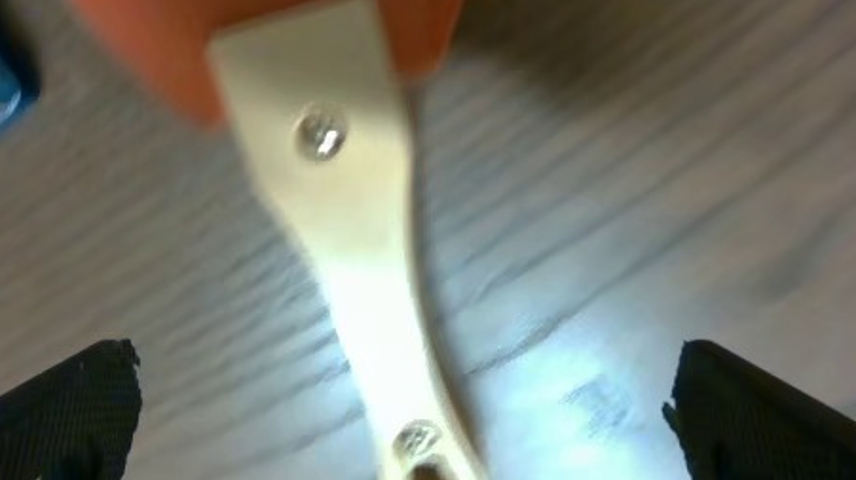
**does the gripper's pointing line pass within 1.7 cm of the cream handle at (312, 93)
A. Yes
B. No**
B. No

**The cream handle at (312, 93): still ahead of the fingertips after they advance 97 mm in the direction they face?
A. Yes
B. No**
B. No

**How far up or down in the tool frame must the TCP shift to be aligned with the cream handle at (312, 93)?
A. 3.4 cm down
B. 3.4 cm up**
B. 3.4 cm up

